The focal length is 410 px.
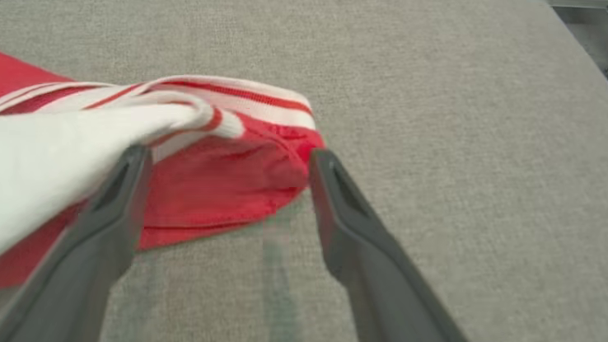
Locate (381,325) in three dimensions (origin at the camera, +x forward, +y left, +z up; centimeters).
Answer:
(7.1, -1.2, -2.5)

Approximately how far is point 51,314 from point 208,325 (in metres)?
0.088

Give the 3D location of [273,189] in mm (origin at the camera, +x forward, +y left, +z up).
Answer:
(157, 12, -7)

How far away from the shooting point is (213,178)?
0.472 ft

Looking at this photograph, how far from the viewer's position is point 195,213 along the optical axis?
5.85 inches

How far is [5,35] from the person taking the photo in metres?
0.179

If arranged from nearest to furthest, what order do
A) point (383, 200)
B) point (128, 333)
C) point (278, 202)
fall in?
point (128, 333) < point (278, 202) < point (383, 200)

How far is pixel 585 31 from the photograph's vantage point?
76.9 centimetres

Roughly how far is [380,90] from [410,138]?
0.029 meters

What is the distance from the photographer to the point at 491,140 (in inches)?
8.19

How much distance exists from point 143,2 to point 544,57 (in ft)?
0.758

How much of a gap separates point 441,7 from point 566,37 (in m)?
0.078

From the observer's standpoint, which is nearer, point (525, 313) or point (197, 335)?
point (197, 335)

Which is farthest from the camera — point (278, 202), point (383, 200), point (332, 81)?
point (332, 81)

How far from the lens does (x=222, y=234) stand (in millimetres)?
157

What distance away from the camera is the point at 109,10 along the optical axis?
201mm

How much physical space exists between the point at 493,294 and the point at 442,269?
0.020 m

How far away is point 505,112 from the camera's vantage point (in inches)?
8.64

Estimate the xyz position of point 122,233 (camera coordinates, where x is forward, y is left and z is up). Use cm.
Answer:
(7.9, 3.7, -1.3)

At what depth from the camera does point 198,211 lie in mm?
149

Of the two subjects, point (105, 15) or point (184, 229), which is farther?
point (105, 15)

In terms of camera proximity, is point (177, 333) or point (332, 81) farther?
point (332, 81)

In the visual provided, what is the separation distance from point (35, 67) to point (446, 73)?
20.6 centimetres
